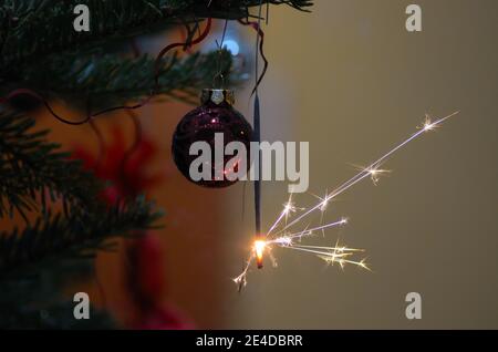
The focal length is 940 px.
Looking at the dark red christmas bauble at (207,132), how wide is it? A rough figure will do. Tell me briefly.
My estimate is 5 cm.
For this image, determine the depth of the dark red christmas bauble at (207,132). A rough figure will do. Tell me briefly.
The dark red christmas bauble at (207,132) sits about 67 cm away.
